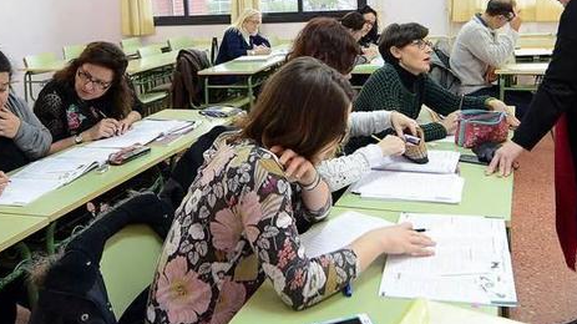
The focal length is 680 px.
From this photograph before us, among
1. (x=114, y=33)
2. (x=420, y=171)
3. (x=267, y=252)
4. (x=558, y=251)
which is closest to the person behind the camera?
(x=267, y=252)

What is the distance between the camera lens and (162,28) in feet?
27.0

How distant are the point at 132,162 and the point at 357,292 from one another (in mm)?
1283

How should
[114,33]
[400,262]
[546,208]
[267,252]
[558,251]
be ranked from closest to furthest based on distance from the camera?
1. [267,252]
2. [400,262]
3. [558,251]
4. [546,208]
5. [114,33]

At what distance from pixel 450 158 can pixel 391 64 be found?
59 centimetres

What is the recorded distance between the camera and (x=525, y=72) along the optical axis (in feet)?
15.8

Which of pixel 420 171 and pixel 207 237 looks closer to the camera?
pixel 207 237

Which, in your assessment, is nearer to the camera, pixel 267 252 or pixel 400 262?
pixel 267 252

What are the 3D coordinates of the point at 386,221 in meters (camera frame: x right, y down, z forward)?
(0.24, 0.15, 1.76)

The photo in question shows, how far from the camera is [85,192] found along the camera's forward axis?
2091 millimetres

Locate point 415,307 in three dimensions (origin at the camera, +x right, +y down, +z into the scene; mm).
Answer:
(230, 266, 1304)

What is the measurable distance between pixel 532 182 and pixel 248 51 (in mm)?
2860

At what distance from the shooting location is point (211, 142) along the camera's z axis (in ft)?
6.83

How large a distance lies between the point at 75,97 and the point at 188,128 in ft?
1.71

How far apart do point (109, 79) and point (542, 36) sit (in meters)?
4.98

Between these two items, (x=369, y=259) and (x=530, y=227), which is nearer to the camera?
(x=369, y=259)

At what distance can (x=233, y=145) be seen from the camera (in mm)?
1415

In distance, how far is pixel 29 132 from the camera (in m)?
2.45

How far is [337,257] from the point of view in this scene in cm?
137

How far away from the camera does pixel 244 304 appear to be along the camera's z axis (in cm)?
137

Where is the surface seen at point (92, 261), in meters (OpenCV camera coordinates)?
(-0.36, 0.18, 1.24)

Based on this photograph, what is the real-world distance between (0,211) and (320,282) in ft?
3.59

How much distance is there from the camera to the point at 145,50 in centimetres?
659
